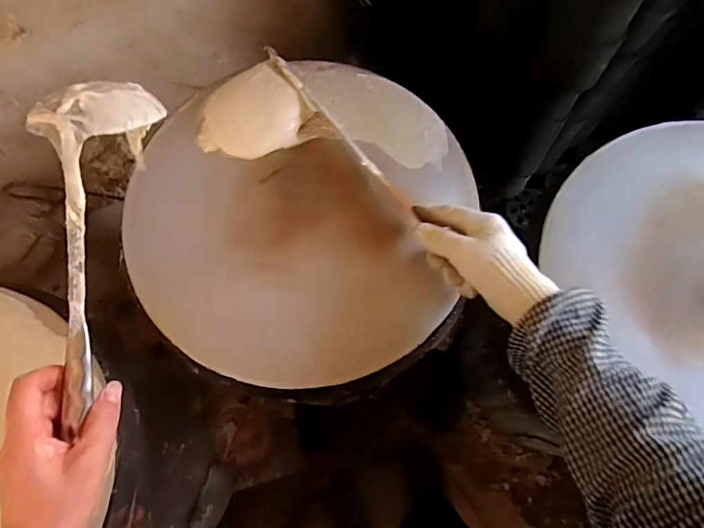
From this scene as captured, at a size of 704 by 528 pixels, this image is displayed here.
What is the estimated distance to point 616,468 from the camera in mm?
328

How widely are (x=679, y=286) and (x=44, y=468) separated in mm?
580

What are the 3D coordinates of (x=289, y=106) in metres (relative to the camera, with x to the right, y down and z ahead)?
(-0.073, -0.184, 0.574)

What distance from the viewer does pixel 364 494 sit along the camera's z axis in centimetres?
121.6

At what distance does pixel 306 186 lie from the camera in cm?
54.2

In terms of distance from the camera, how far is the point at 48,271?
957mm

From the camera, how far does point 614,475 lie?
12.99 inches

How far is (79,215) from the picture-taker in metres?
0.339

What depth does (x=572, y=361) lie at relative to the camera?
0.366 m

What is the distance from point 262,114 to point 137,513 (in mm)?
440

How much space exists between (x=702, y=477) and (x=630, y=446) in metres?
0.040

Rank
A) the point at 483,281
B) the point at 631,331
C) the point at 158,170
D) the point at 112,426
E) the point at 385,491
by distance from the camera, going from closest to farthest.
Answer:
the point at 112,426 → the point at 483,281 → the point at 631,331 → the point at 158,170 → the point at 385,491

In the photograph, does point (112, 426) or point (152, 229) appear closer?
point (112, 426)

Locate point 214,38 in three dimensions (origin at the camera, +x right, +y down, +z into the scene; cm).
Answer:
(-20.5, -33.5, 72.8)

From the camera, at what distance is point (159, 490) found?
59.0 cm

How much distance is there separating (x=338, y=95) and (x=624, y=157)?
34.1 centimetres

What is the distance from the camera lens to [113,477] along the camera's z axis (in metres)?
0.461

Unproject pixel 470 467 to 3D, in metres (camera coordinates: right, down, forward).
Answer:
(0.339, 0.582, 1.401)

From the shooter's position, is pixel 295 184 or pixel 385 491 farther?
pixel 385 491

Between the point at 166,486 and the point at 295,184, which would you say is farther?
the point at 166,486

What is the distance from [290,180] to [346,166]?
2.54 inches

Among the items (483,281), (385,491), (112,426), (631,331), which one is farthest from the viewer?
(385,491)

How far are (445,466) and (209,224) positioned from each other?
1.018 metres
